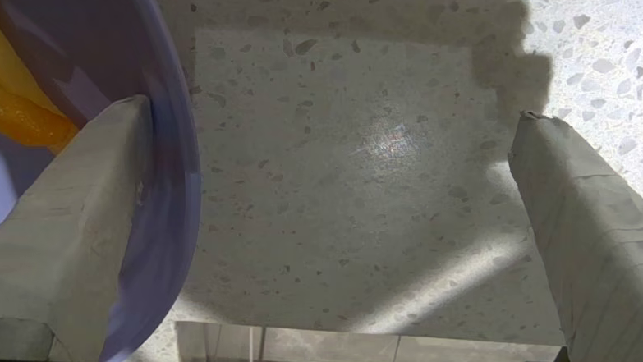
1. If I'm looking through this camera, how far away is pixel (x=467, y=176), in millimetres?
Depth: 149 mm.
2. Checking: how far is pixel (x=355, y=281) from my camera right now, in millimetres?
I'd estimate 170 mm.
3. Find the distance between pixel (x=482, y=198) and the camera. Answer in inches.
Its depth is about 6.0 in.
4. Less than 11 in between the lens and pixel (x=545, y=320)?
yes
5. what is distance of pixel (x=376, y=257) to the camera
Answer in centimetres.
It's 16.4 cm away.
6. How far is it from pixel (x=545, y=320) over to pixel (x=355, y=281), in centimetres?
~6.5 cm
